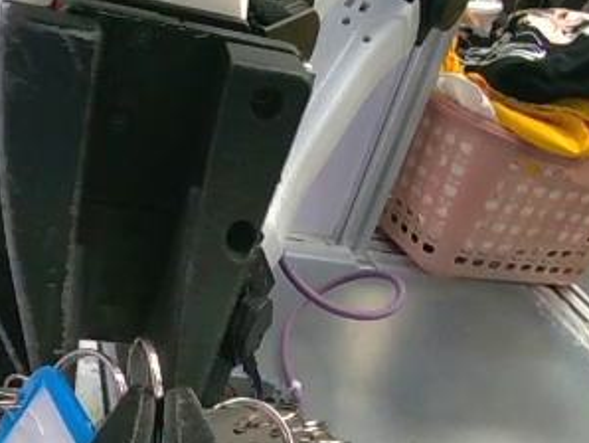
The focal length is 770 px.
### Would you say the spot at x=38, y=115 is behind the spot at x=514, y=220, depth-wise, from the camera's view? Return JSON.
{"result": false}

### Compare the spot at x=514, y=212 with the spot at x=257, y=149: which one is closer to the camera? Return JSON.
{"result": "spot at x=257, y=149"}

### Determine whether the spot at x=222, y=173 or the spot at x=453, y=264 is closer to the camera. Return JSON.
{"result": "spot at x=222, y=173"}

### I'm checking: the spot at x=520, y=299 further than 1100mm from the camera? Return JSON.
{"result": false}

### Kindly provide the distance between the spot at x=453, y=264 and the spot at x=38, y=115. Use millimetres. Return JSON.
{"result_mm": 742}

